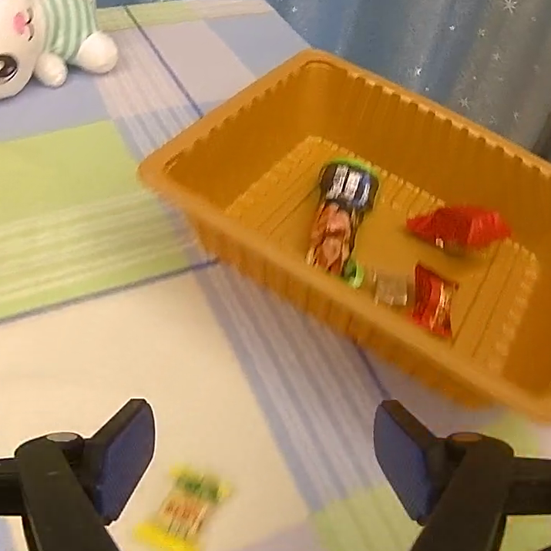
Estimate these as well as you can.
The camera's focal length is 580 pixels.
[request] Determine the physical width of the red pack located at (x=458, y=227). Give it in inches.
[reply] Approx. 1.3 in
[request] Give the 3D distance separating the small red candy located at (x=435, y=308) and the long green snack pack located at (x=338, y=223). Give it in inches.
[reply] Approx. 3.2 in
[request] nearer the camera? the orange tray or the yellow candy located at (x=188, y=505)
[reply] The yellow candy
